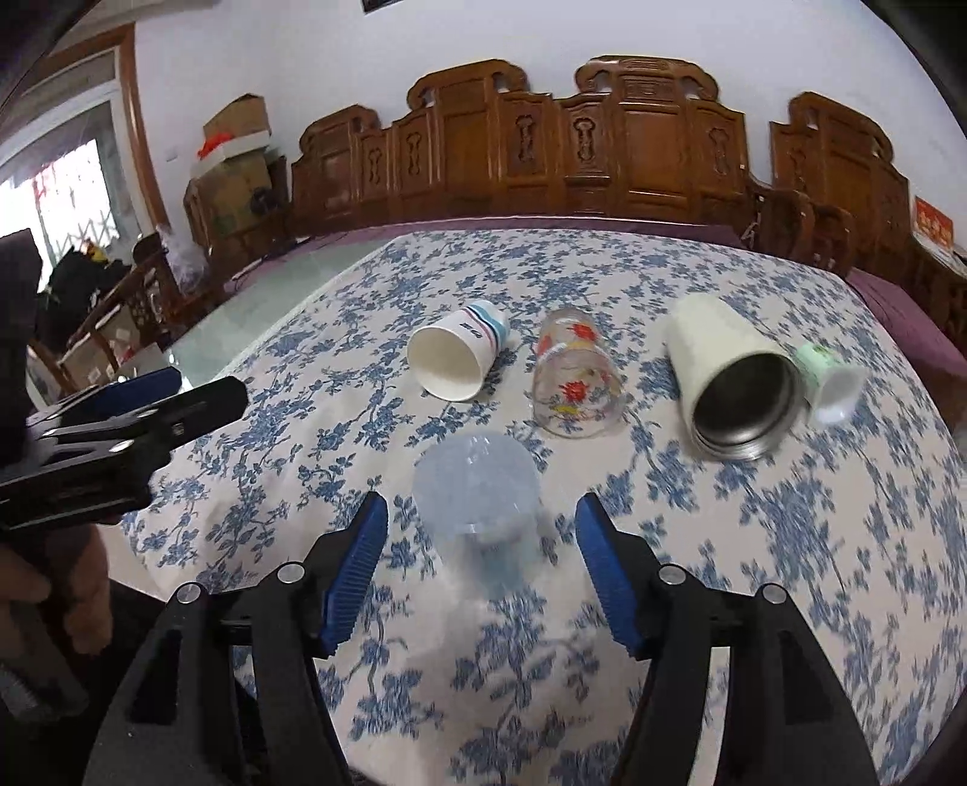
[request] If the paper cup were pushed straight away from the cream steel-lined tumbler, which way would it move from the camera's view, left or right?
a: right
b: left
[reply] b
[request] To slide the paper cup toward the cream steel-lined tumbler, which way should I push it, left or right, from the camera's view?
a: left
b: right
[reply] b
